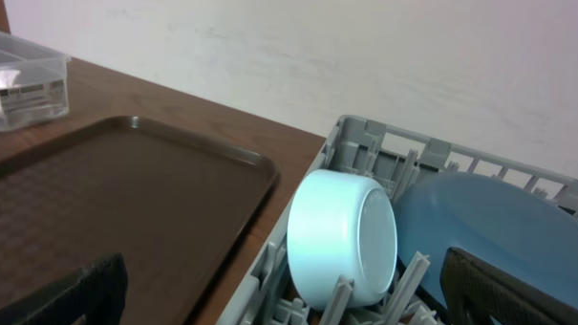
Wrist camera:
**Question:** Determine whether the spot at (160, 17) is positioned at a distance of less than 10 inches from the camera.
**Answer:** nope

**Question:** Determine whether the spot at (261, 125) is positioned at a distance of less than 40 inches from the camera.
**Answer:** yep

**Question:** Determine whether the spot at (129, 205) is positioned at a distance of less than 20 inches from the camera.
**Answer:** yep

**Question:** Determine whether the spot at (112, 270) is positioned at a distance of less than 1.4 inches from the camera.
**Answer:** nope

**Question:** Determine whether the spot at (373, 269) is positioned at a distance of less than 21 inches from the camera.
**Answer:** yep

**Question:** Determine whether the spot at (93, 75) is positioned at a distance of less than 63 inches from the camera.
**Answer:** yep

